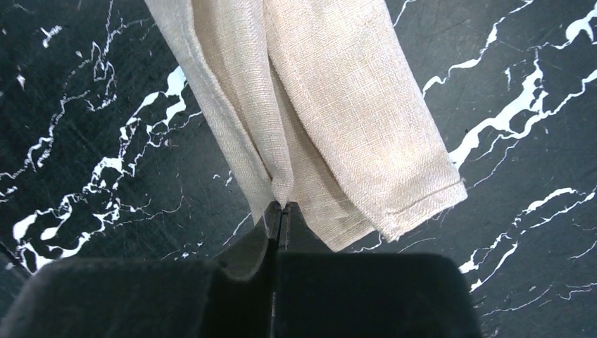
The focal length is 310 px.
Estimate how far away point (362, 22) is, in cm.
15.3
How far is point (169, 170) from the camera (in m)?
0.186
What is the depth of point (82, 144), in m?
0.189
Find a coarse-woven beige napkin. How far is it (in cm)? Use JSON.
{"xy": [295, 66], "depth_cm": 15.8}
